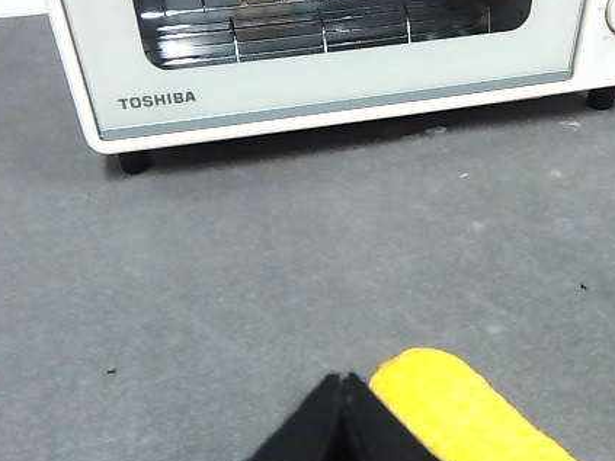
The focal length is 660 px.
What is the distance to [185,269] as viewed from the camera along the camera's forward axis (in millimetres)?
339

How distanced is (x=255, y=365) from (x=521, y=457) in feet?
0.431

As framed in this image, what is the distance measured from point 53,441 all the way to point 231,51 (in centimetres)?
22.1

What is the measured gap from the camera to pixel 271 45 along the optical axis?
1.229 feet

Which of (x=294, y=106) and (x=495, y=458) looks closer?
(x=495, y=458)

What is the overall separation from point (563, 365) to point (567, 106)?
0.254 metres

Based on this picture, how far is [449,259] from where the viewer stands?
1.093 feet

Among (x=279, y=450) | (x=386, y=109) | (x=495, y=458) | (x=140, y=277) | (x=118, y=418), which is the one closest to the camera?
(x=279, y=450)

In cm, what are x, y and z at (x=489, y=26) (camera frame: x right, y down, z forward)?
(10.7, -12.0, 39.1)

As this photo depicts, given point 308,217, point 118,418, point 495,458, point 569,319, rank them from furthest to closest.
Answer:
1. point 308,217
2. point 569,319
3. point 118,418
4. point 495,458

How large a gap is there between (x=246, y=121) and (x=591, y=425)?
249 millimetres

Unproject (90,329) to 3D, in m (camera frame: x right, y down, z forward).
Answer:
(-0.099, 0.045, 0.306)

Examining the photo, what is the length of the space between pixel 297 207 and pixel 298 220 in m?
0.014

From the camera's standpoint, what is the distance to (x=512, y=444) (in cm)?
18.4

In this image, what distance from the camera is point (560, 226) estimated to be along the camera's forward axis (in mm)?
350

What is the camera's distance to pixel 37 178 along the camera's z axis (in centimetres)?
42.2

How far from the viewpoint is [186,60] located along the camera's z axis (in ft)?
1.209

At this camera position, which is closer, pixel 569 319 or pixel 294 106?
pixel 569 319

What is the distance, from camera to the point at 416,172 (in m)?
0.403

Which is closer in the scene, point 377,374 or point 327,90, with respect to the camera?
point 377,374

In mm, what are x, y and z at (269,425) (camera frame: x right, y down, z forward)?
(-15, 76, 255)

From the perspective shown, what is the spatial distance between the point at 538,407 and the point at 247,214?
0.629 ft

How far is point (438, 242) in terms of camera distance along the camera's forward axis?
345 millimetres
